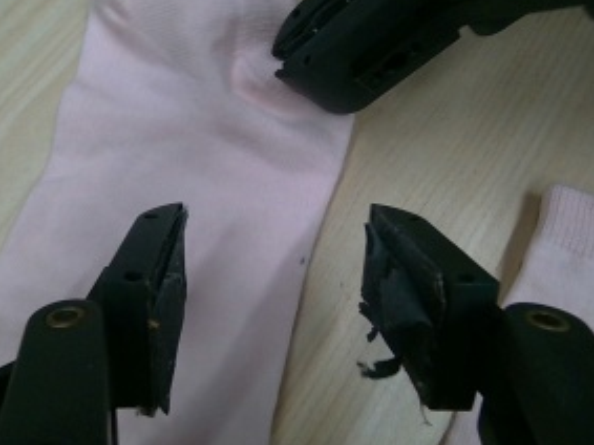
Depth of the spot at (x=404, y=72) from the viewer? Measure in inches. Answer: Approx. 4.6 in
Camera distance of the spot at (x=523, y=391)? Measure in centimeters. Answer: Approx. 6.2 cm
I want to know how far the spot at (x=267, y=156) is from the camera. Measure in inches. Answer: Approx. 5.4 in
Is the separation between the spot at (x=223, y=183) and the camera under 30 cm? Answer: Yes
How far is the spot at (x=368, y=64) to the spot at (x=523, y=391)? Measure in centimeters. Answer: Approx. 8.0 cm
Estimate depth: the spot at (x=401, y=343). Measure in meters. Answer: Approx. 0.082 m
